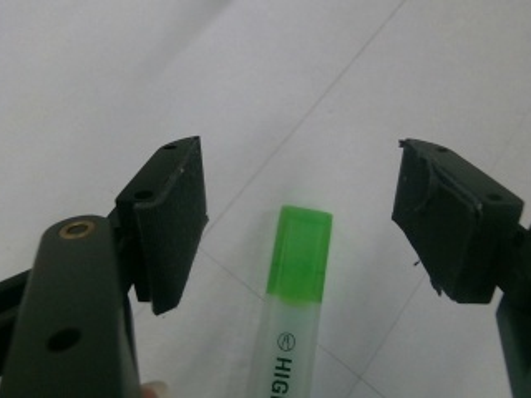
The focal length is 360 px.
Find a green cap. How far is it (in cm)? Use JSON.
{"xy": [297, 271], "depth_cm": 15.2}
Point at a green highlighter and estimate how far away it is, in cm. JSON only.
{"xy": [286, 350], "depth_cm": 14.5}
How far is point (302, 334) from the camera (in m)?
0.148
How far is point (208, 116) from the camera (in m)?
0.181
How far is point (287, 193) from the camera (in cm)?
17.4
